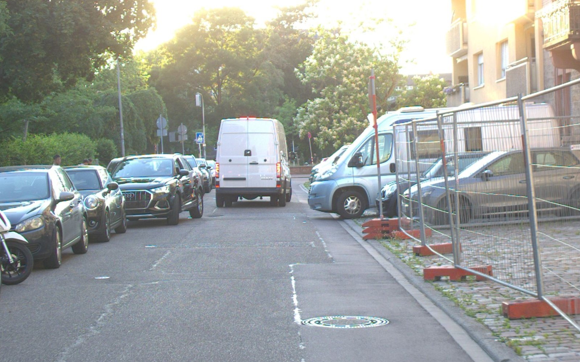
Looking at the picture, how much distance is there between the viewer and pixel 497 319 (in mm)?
11532

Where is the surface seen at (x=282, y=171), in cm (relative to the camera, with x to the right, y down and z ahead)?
(-22, -28, 3567)

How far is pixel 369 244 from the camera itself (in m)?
21.6

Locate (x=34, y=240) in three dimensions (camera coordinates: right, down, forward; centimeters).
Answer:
(-324, 75, 1580)

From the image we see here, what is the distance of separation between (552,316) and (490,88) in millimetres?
39640

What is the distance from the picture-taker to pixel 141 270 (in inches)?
673

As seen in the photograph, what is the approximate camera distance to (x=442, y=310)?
493 inches

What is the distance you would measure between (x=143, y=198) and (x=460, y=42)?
103 ft

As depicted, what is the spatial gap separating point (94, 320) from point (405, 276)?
5.34 m

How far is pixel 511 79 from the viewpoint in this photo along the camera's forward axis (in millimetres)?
46431

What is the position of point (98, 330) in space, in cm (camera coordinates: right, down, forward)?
(-172, 134, 1126)

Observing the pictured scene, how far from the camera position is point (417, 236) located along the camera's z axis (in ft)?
70.5

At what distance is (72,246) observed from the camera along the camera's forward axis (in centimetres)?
1809

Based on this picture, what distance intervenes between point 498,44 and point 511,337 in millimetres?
38391

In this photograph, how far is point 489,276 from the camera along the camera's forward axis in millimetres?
14170

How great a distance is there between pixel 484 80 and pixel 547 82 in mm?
12370

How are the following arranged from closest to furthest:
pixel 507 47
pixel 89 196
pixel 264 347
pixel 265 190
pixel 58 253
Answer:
pixel 264 347 → pixel 58 253 → pixel 89 196 → pixel 265 190 → pixel 507 47

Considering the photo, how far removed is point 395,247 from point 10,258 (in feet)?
22.8

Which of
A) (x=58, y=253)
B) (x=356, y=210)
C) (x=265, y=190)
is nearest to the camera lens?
(x=58, y=253)

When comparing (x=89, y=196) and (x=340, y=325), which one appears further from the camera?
(x=89, y=196)

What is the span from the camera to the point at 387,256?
63.0 feet

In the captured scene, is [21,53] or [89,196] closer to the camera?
[89,196]

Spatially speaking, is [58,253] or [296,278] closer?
[296,278]
